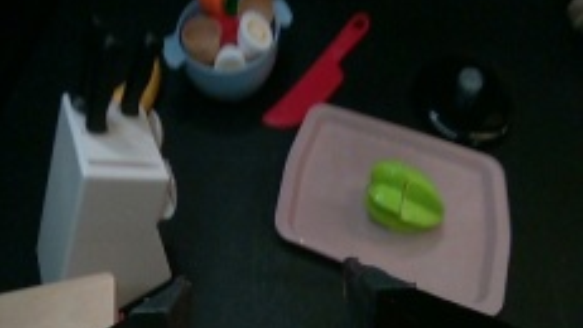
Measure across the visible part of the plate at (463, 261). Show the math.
Physical size ~ 22.5 cm
Opposite edges: (286, 163), (509, 242)
Size in the image = sqrt((509 - 286)**2 + (242 - 163)**2) = 237 px
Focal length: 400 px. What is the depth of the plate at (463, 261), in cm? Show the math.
Distance = focal length * physical size / size in the image = 400 * 22.5 / 237 = 38.0 cm
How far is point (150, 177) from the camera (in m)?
0.304
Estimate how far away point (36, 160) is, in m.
0.447
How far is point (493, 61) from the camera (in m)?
0.490
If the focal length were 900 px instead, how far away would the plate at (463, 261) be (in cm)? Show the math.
Distance = focal length * physical size / size in the image = 900 * 22.5 / 237 = 85.4 cm
